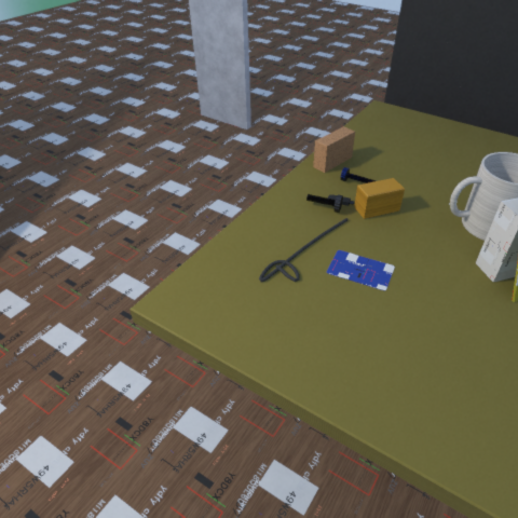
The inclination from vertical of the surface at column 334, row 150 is 1 deg.
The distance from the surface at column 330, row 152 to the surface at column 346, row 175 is 2 inches.
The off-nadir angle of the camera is 48 deg.
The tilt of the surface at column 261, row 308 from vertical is 90 deg.
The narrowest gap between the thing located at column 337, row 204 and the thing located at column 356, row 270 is 3 inches.
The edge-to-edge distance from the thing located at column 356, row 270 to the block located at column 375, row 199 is 3 inches.
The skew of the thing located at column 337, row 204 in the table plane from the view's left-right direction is 21 deg.
